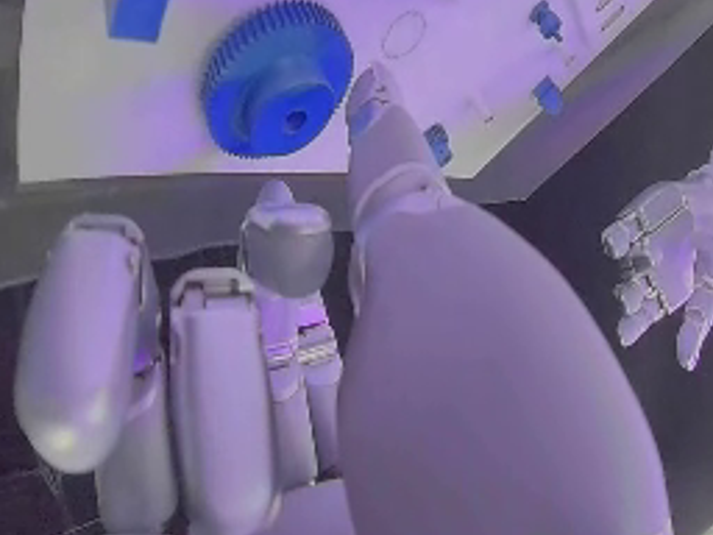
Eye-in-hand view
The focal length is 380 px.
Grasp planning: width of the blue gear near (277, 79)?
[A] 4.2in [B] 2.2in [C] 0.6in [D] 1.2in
B
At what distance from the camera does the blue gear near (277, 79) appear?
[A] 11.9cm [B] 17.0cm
A
